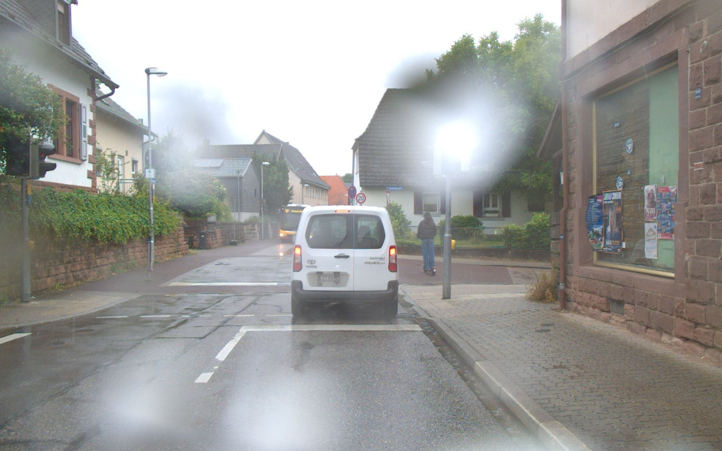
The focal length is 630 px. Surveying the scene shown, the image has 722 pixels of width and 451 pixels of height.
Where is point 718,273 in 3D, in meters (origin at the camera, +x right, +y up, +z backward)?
(3.50, -0.45, -6.10)

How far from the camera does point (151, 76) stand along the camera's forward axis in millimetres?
21503

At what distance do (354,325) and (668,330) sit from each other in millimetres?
4494

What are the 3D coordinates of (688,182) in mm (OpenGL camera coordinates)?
(3500, 436, -6656)

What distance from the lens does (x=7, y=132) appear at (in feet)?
34.6

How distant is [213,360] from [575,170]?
6126 millimetres

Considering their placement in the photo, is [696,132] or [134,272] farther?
[134,272]

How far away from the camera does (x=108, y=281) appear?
626 inches

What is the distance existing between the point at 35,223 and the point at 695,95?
12.3m

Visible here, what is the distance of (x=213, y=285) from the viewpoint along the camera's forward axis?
15810mm

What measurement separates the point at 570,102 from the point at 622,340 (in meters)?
4.00

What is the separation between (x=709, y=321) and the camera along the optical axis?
6.33m

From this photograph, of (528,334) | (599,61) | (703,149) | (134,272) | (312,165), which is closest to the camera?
(703,149)

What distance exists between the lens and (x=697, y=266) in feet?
21.1

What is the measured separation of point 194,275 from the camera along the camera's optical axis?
17939 millimetres

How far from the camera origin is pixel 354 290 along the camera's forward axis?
996cm

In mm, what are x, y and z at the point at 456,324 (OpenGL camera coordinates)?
(1361, -1352, -8981)

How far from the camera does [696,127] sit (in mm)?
6479

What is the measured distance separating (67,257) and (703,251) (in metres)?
13.5

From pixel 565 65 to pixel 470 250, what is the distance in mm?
16941

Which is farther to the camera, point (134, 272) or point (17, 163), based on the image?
point (134, 272)

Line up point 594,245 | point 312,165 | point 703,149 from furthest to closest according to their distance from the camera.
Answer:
point 312,165, point 594,245, point 703,149

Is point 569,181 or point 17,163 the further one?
point 17,163
